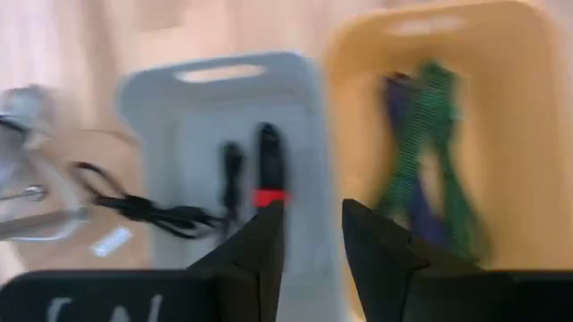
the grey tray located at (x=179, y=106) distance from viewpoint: 257 millimeters
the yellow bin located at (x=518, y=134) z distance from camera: 198 millimeters
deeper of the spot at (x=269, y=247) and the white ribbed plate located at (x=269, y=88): not visible
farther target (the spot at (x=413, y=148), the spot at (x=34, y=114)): the spot at (x=34, y=114)
